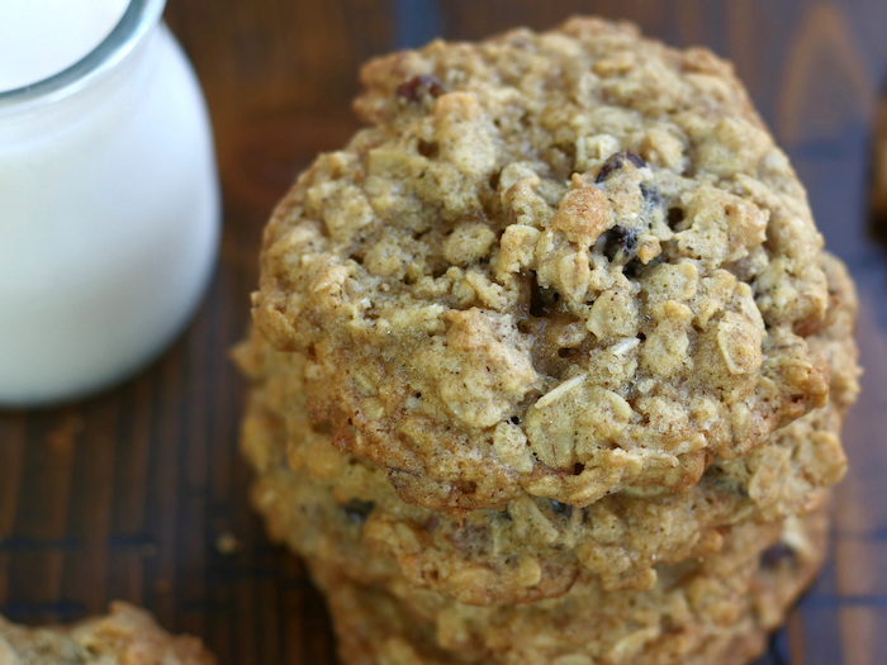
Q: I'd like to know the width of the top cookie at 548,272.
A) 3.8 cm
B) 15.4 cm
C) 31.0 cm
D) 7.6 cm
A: D
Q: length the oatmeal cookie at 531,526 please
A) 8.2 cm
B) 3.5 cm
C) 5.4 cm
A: A
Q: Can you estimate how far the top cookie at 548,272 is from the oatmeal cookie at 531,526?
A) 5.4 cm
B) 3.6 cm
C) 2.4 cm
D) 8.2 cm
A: B
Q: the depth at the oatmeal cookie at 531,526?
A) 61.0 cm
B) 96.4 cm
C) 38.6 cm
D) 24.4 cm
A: D
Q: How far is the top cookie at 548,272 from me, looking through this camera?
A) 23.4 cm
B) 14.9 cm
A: A
